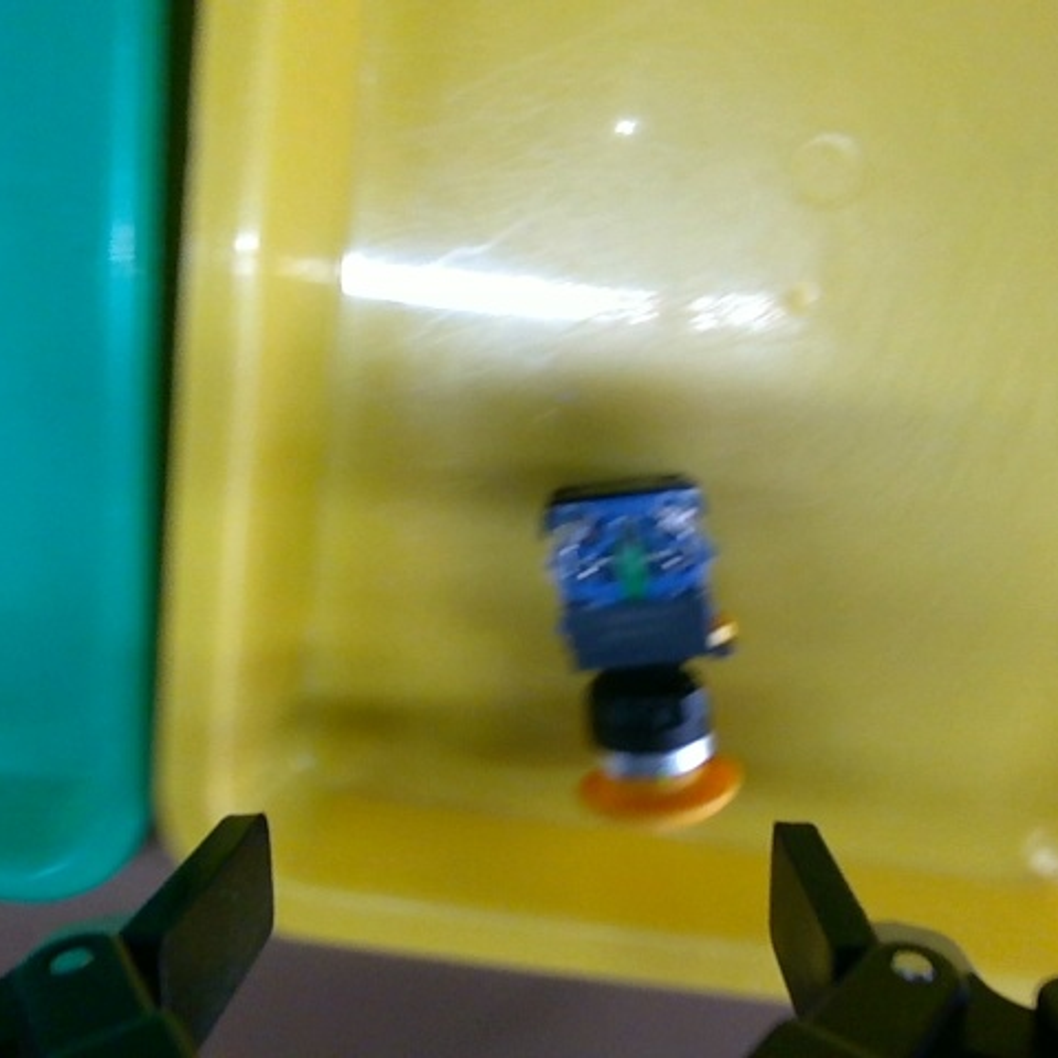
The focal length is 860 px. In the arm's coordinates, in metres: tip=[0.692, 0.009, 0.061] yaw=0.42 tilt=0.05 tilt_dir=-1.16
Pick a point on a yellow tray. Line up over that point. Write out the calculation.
Yellow tray: pixel (909, 439)
Where the gripper would land: (542, 722)
Offset right in the picture: about 0.092 m
Offset up in the picture: about 0.073 m
Picture right, in the arm's axes = (cos(yaw), sin(yaw)) = (cos(0.42), sin(0.42)) = (0.913, 0.408)
Picture up, in the arm's axes = (-sin(yaw), cos(yaw)) = (-0.408, 0.913)
Move = offset right * picture right + offset up * picture up = 0.092 * (0.913, 0.408) + 0.073 * (-0.408, 0.913) = (0.054, 0.104) m
Goal = tip + move = (0.692, 0.009) + (0.054, 0.104) = (0.746, 0.113) m
Length of the move = sqrt(0.054^2 + 0.104^2) = 0.117 m
Lined up already (within 0.02 m)? 0.117 >= 0.02, so no
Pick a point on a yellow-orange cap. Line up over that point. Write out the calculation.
Yellow-orange cap: pixel (662, 796)
Where the gripper would land: (542, 722)
Offset right in the picture: about 0.029 m
Offset up in the picture: about -0.007 m
Picture right, in the arm's axes = (cos(yaw), sin(yaw)) = (cos(0.42), sin(0.42)) = (0.913, 0.408)
Picture up, in the arm's axes = (-sin(yaw), cos(yaw)) = (-0.408, 0.913)
Move = offset right * picture right + offset up * picture up = 0.029 * (0.913, 0.408) + (-0.007) * (-0.408, 0.913) = (0.029, 0.005) m
Goal = tip + move = (0.692, 0.009) + (0.029, 0.005) = (0.721, 0.014) m
Length of the move = sqrt(0.029^2 + 0.005^2) = 0.029 m
Lined up already (within 0.02 m)? 0.029 >= 0.02, so no
